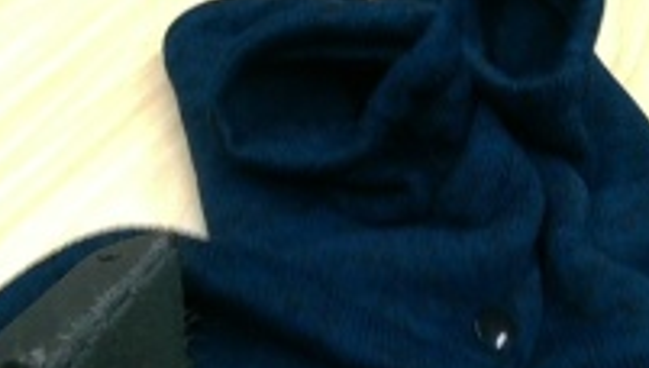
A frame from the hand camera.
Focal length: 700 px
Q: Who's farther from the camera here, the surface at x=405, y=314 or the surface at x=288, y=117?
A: the surface at x=288, y=117
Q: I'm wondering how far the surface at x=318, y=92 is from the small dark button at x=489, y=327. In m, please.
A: 0.101 m
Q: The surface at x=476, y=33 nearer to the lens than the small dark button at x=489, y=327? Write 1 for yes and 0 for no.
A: 0
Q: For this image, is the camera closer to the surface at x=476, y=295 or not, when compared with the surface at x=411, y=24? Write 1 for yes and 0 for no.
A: 1
